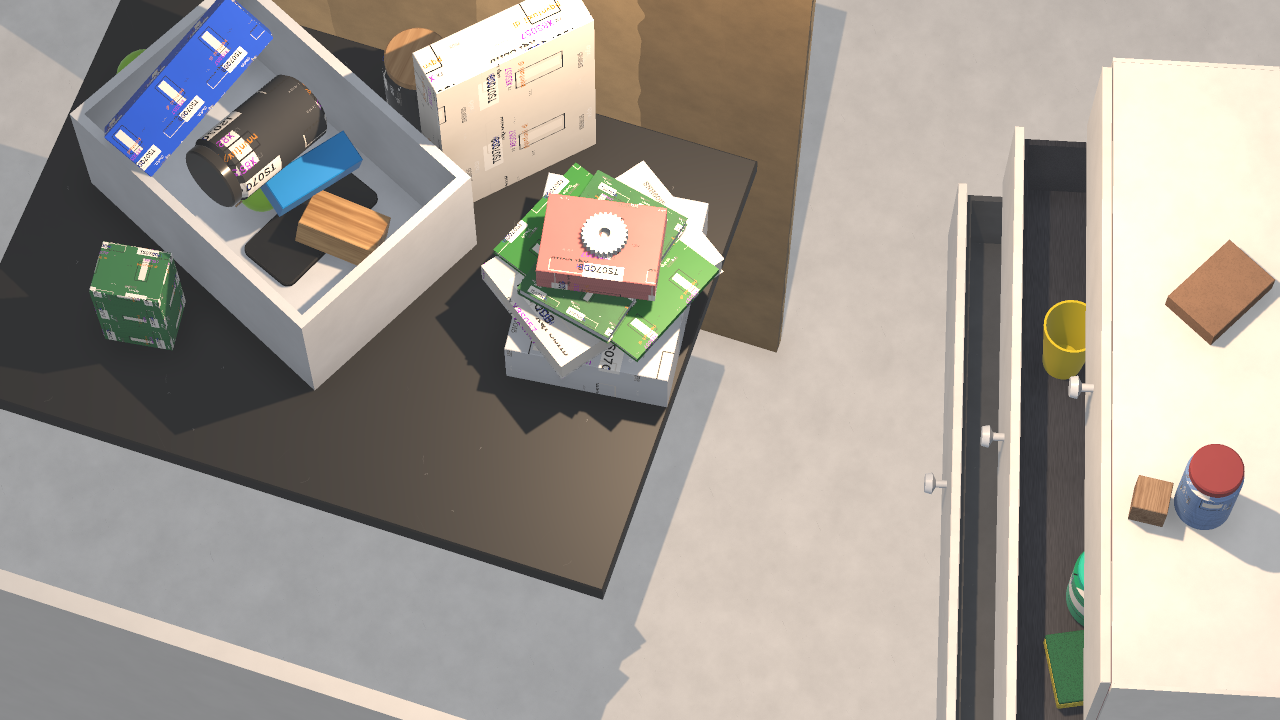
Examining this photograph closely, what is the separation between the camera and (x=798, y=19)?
396.3 centimetres

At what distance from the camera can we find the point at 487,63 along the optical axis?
3.668m

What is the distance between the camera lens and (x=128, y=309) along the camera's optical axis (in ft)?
12.341

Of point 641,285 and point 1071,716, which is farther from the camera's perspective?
point 1071,716

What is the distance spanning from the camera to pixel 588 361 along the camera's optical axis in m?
3.762

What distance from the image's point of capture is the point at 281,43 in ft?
12.751

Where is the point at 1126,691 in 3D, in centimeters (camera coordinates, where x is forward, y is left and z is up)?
(376.6, -54.6, -37.2)

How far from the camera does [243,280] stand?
3.717 metres

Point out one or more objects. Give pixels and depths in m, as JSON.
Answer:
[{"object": "box", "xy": [137, 295], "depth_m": 3.732}]

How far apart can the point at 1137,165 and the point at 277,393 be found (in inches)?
41.93

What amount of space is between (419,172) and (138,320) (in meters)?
0.360

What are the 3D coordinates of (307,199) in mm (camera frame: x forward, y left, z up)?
(3869, 383, 185)

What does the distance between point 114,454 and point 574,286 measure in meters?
1.260

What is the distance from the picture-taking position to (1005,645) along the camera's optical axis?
3.980m

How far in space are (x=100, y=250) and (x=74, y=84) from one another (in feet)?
4.283

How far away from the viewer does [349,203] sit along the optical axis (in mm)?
3873

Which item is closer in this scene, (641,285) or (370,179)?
(641,285)
